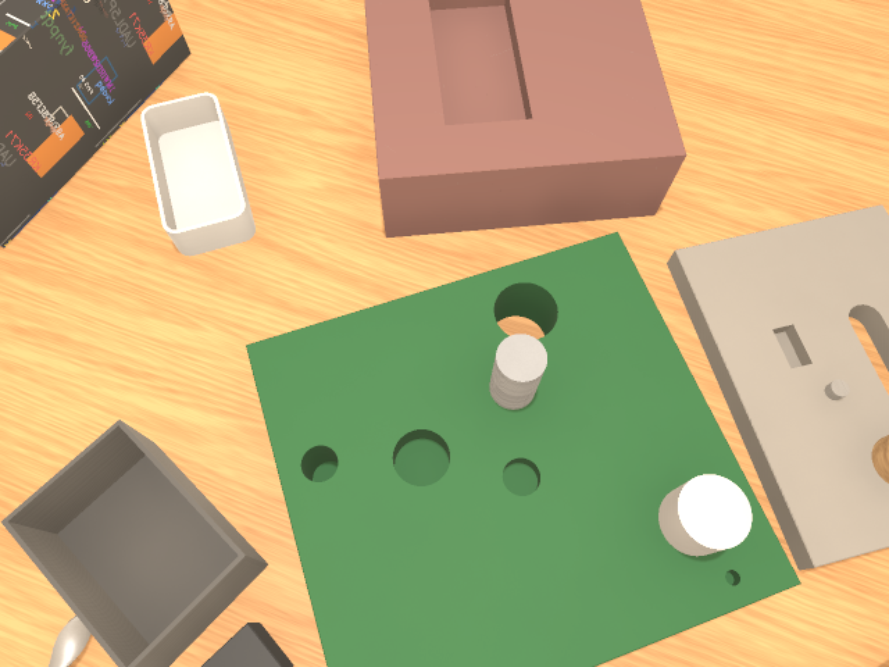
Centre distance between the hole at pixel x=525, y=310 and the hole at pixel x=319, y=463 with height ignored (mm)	122
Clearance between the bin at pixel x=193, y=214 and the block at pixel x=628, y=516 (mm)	83
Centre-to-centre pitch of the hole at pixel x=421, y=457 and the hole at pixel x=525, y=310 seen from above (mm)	88
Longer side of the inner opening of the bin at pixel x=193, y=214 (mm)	88
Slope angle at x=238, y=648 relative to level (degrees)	0
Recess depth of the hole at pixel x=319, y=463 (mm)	32
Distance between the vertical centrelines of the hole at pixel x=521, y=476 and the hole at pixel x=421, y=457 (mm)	45
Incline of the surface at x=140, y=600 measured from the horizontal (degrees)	0
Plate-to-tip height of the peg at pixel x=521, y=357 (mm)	38
